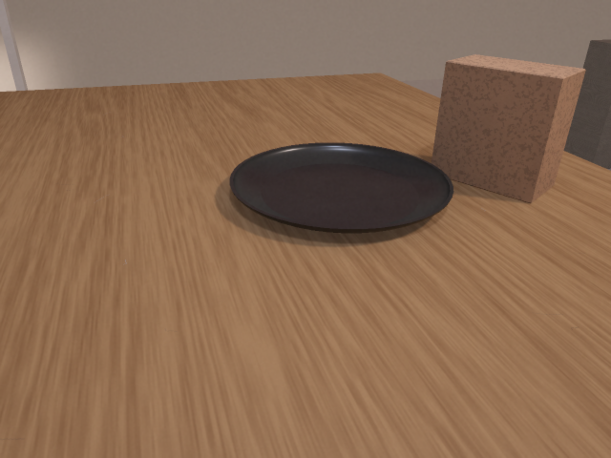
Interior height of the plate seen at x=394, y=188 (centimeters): 1.1
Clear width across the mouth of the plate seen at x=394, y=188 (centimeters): 15.0
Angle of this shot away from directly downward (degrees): 62
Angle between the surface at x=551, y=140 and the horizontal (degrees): 89
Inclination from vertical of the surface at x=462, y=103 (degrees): 0
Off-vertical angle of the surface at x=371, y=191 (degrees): 90
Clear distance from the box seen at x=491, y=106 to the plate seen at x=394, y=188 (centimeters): 0.8
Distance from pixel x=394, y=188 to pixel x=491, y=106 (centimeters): 8.6
